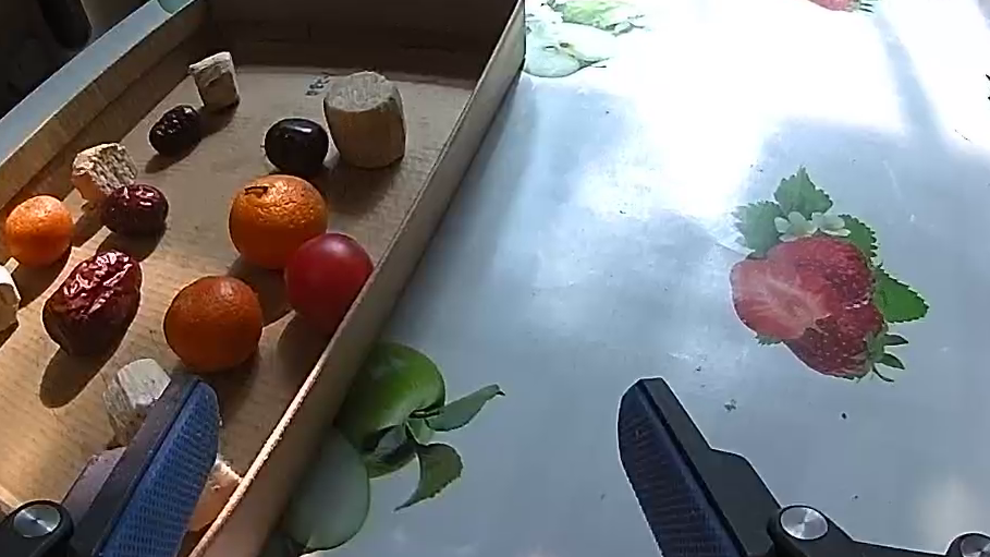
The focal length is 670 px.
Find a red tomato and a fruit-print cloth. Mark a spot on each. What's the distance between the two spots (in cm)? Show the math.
Red tomato: at (329, 278), depth ≈ 20.4 cm
Fruit-print cloth: at (808, 283), depth ≈ 19.9 cm
Difference in the image plane ≈ 16.0 cm
Depth difference = 20.4 - 19.9 = 0.5 cm
Straight-line distance = √(difference in the image plane² + depth difference²) = √(16.0² + 0.5²) = 16.0 cm
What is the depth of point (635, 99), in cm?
28.9
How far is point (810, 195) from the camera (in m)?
0.23
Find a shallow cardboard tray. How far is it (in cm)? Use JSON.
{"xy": [492, 65], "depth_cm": 26.4}
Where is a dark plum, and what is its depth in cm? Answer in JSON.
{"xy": [296, 145], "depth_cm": 27.1}
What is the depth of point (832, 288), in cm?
19.5
